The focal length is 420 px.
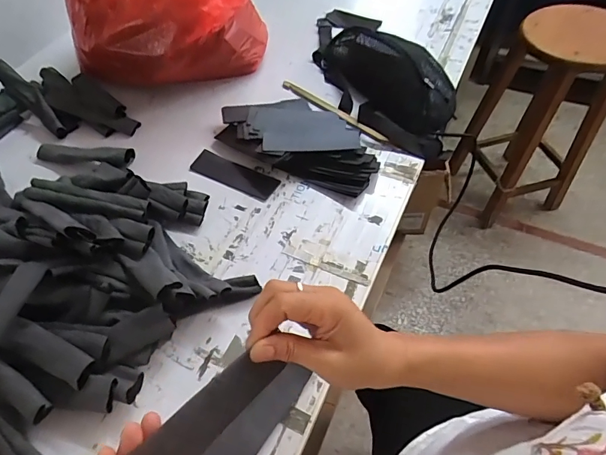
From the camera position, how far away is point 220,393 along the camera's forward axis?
1.020ft

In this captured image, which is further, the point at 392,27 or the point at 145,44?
the point at 392,27

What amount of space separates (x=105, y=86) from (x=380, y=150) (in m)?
0.55

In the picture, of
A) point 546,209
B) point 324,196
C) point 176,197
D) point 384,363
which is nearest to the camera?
point 384,363

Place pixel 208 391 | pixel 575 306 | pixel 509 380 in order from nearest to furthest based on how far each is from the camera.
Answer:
pixel 208 391
pixel 509 380
pixel 575 306

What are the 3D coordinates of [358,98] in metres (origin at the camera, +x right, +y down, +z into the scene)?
(0.101, -0.236, 0.786)

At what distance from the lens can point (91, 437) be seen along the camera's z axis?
0.45 metres

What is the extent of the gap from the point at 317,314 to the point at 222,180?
1.315 ft

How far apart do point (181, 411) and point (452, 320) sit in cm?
122.4

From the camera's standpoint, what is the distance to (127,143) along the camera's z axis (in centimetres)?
73.1

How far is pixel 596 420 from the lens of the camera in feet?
0.88

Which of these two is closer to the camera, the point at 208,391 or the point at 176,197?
the point at 208,391

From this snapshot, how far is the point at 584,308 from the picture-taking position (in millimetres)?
1344

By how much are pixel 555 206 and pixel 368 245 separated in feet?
4.04

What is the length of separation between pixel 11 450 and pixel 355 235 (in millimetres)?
482

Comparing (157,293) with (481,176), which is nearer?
(157,293)

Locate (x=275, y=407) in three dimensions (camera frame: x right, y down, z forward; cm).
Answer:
(-3.1, 20.0, 46.7)

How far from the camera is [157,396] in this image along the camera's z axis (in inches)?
18.69

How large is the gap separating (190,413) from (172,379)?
0.20 m

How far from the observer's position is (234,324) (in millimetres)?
525

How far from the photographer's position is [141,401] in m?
0.47

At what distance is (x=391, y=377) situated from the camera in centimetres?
34.9

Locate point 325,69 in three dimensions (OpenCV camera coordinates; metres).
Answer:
(0.043, -0.312, 0.841)
